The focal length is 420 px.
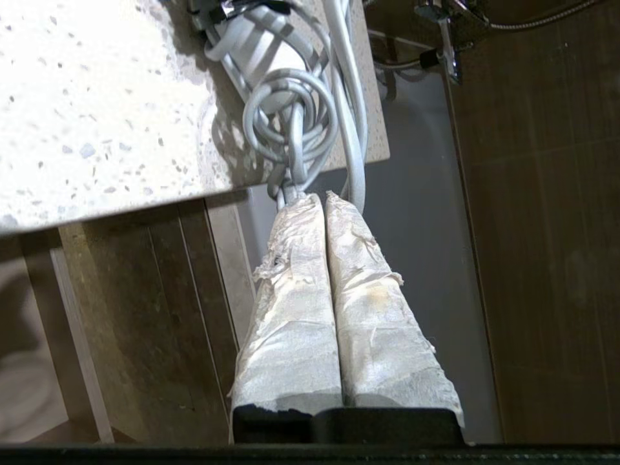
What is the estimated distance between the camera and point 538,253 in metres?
1.042

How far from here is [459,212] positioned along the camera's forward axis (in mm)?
1047

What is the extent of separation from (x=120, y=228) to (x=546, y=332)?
3.397ft

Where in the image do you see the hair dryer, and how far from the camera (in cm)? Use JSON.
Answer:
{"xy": [258, 39], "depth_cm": 18.2}

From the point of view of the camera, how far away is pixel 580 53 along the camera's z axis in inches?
35.17

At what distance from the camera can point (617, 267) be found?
3.133 ft

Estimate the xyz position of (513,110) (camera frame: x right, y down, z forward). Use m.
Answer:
(0.474, -0.285, 0.993)

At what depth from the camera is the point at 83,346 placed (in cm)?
58.3

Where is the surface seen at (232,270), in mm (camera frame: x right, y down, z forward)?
(-97, 48, 515)

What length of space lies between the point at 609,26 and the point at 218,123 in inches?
38.77

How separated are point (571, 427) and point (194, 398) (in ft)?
3.351

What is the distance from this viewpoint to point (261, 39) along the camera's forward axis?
0.182 metres

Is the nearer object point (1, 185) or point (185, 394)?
point (1, 185)

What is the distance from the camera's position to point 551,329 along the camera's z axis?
3.515 ft

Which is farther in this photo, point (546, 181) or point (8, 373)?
point (546, 181)

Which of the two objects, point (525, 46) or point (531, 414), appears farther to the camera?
point (531, 414)

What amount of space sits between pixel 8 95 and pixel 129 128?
0.043m

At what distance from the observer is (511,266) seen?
108.9 cm

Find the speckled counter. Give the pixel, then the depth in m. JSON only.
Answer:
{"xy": [32, 97], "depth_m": 0.140}
